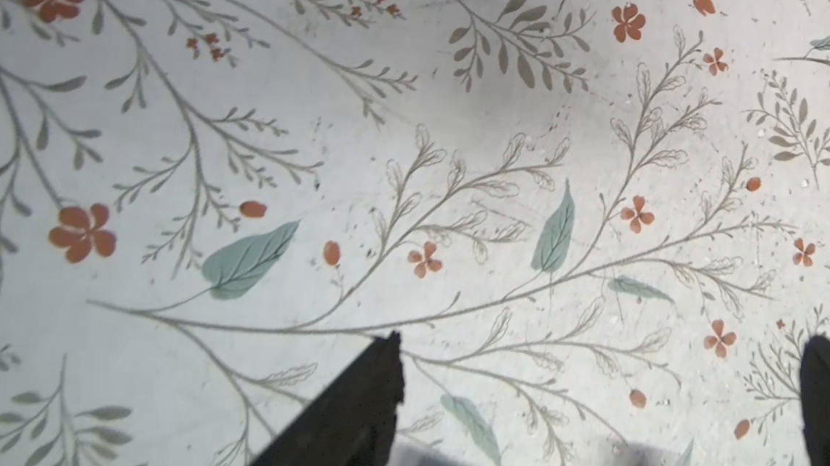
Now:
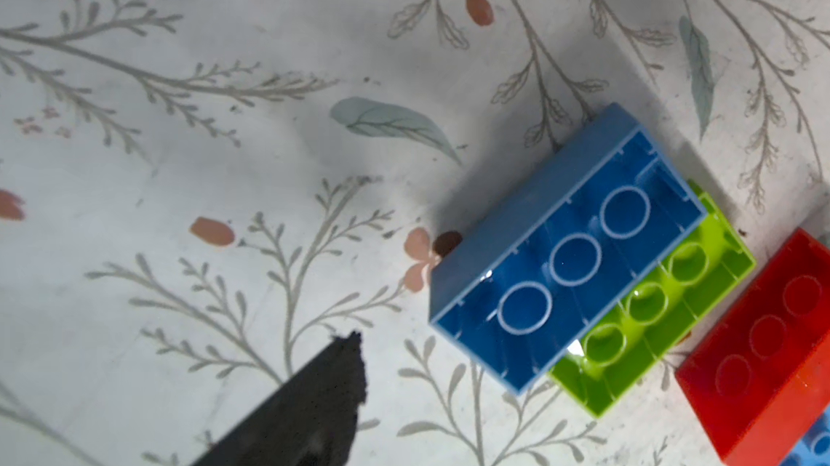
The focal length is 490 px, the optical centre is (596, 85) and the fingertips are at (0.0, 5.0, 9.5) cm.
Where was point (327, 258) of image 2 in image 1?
out of view
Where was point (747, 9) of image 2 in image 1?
[492, 360]
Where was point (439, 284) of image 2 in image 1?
out of view
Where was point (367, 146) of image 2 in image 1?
out of view
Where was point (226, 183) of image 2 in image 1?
out of view
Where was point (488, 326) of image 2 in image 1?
out of view
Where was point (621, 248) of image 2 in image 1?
out of view
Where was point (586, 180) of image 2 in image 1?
out of view
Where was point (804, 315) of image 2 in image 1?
out of view
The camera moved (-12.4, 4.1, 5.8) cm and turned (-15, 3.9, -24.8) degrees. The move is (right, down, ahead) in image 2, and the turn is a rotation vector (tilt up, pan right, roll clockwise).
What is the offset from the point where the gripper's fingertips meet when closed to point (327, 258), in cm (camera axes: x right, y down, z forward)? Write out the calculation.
Match in image 1: out of view, so can't triangulate
Depth by eye: about 12.2 cm
Right of the camera: about -6.7 cm
Down from the camera: about 4.0 cm
From the fingertips = (right, down, depth) - fingertips = (-6.7, 4.0, 12.2) - (0.0, 5.0, 9.5) = (-6.7, -1.0, 2.7) cm
Between the fingers? no
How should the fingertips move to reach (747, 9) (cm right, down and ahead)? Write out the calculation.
Match in image 1: (492, 360)
Lens distortion: small
With the camera's turn undone = (492, 360) rotated by (15, -3.9, 24.8) degrees = (395, 149)
Parallax in x = 395 - 747 = -352 px
Pixels from centre = 395 - 596 = -201 px
Depth = (focal length * move right - pixels from centre * move ahead) / parallax = (490 * (-12.4) - (-201) * 5.8) / (-352) = (-6076 - (-1165.8)) / (-352) = -4910.2 / (-352) = 13.9 cm
Right of the camera: about 4.3 cm
Down from the camera: about -2.0 cm
From the fingertips = (right, down, depth) - fingertips = (4.3, -2.0, 13.9) - (0.0, 5.0, 9.5) = (4.3, -7.0, 4.4) cm
Between the fingers? no
